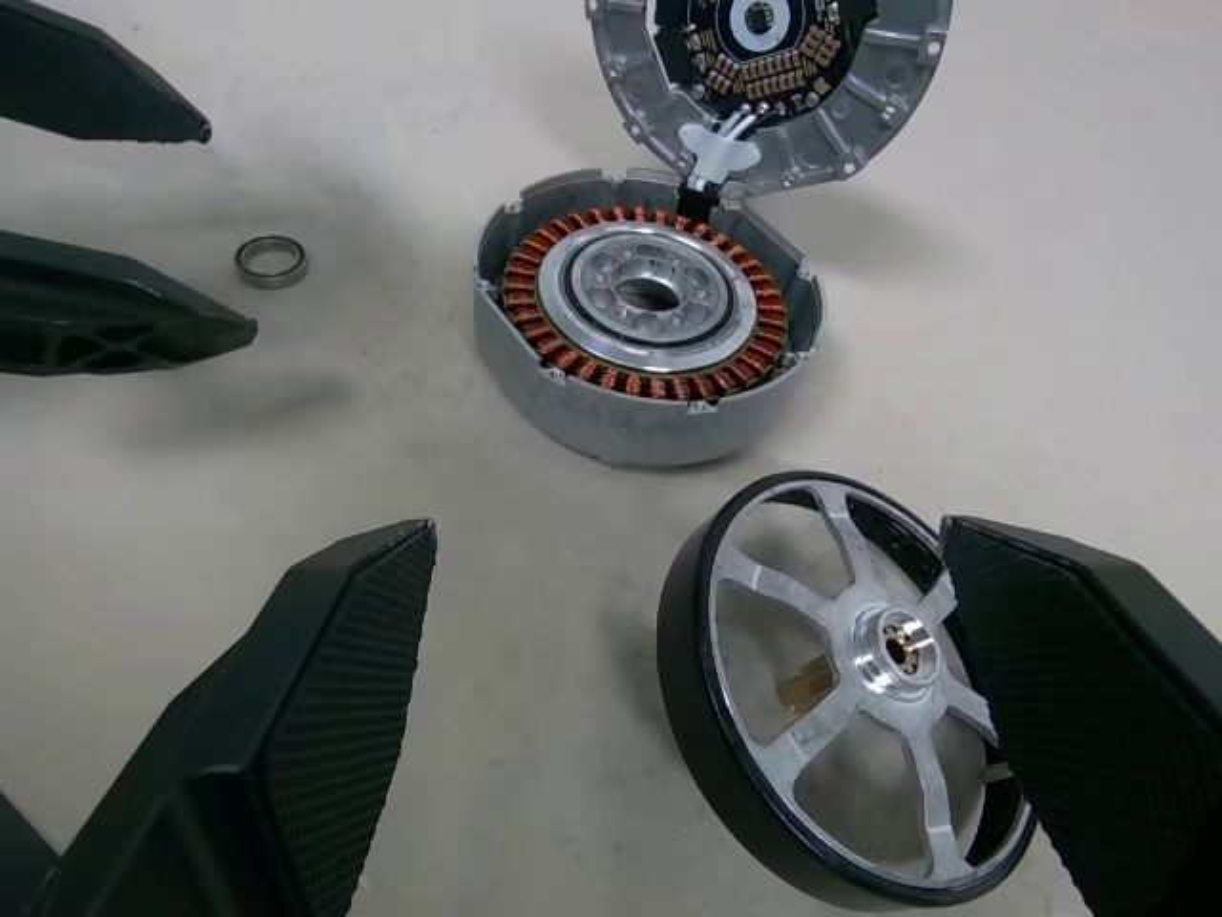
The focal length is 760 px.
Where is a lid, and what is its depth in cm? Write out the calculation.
Location: (757, 96)
Endpoints: (615, 99), (919, 99)
Size in pixels = 919 - 615 = 304 px
Actual size: about 8.3 cm
Depth = focal length * actual size / size in pixels = 760 * 8.3 / 304 = 20.8 cm
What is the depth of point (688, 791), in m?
0.14
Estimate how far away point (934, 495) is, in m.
0.20
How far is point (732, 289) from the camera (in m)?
0.20
